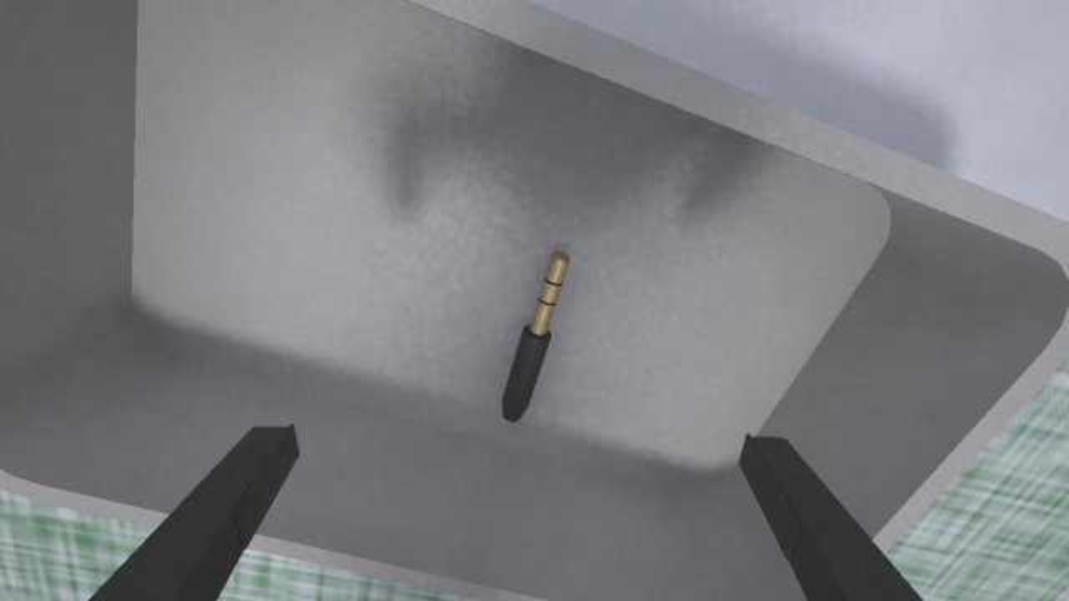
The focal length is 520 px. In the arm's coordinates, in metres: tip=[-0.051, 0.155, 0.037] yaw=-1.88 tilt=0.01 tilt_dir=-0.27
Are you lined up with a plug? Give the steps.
Plug: pixel (533, 343)
Where the gripper would land: (525, 275)
Error right in the image ≈ 0.002 m
Error up in the image ≈ -0.020 m
Image right, in the arm's axes = (cos(yaw), sin(yaw)) = (cos(-1.88), sin(-1.88)) = (-0.304, -0.953)
Image up, in the arm's axes = (-sin(yaw), cos(yaw)) = (0.953, -0.304)
Move = error right × image right + error up × image up = 0.002 × (-0.304, -0.953) + (-0.020) × (0.953, -0.304) = (-0.020, 0.004) m
Target = tip + move = (-0.051, 0.155) + (-0.020, 0.004) = (-0.071, 0.159) m
Distance to move = √((-0.020)² + 0.004²) = 0.02040 m
Lined up (within 0.02 m)? 0.02040 ≥ 0.02, so no
